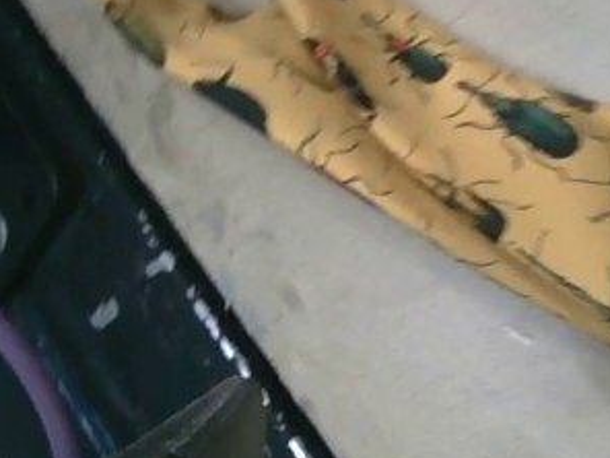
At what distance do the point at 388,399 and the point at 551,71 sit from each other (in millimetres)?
90

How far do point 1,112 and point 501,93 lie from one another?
18.3cm

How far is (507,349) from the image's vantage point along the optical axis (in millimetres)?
204

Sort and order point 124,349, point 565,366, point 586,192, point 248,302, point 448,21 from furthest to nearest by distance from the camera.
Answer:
point 124,349, point 248,302, point 448,21, point 565,366, point 586,192

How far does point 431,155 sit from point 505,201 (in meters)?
0.021

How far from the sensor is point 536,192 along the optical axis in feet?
0.585

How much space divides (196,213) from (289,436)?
0.233ft

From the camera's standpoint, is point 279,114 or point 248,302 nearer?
point 279,114

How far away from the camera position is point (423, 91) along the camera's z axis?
203 millimetres

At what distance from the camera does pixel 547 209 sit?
176 millimetres

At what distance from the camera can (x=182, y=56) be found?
23.8cm

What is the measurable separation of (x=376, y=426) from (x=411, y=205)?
0.065 metres

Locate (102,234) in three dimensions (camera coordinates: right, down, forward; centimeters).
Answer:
(-6.2, 0.2, 29.4)

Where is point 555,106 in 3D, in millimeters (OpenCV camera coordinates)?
(54, -26, 188)

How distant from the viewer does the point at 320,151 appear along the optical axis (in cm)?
20.9

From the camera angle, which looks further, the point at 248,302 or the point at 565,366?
the point at 248,302

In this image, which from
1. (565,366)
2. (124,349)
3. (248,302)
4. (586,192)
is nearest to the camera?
(586,192)

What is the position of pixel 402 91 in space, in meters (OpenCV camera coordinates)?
(0.023, -0.031, 0.206)

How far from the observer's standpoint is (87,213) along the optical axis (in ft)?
0.978

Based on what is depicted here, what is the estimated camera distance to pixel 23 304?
1.033 ft

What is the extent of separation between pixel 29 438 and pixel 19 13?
14.1 centimetres

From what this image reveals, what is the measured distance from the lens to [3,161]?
31.1cm
